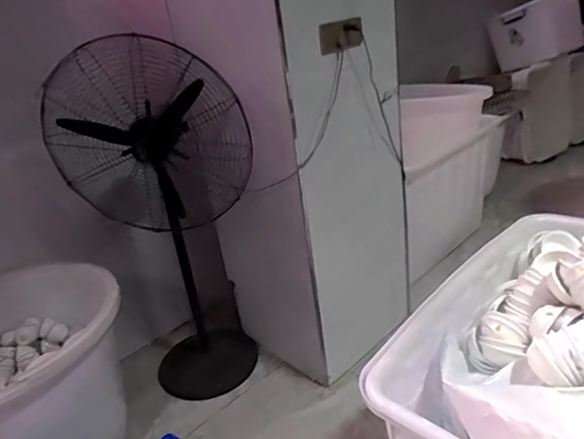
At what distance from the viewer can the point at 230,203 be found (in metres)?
1.58

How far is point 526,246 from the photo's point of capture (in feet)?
4.52

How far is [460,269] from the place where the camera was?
125.5 cm

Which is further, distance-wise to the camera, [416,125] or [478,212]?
[478,212]

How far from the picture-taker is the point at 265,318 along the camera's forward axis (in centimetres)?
200.0

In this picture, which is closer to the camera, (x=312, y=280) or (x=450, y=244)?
(x=312, y=280)

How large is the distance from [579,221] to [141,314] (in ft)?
5.55

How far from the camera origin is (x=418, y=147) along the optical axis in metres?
2.04

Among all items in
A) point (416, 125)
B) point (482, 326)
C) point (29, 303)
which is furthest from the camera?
point (416, 125)

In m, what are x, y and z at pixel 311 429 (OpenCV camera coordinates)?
(0.070, 0.739, 1.654)

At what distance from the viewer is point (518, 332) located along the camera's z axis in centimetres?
109.3

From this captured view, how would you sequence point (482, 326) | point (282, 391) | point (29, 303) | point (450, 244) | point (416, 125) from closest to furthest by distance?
point (482, 326), point (29, 303), point (282, 391), point (416, 125), point (450, 244)

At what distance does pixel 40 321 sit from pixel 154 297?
17.62 inches

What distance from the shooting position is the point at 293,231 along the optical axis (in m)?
1.69

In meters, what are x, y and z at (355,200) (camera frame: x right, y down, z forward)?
(0.230, -0.071, 1.710)

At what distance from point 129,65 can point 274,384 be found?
4.211ft

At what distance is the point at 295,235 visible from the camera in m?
1.70

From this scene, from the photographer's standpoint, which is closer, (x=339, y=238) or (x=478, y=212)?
(x=339, y=238)

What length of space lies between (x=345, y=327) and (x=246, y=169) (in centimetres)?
81.2

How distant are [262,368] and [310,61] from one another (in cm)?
122.4

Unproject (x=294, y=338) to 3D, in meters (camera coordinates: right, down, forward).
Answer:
(0.009, 0.494, 1.947)

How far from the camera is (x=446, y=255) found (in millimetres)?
2559

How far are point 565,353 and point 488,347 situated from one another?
0.19 m
